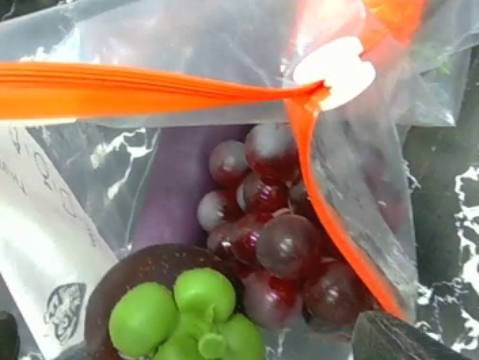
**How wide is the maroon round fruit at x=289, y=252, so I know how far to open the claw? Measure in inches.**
Around 0.8 inches, I'd say.

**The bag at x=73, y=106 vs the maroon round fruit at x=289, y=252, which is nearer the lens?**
The bag, by the look of it.

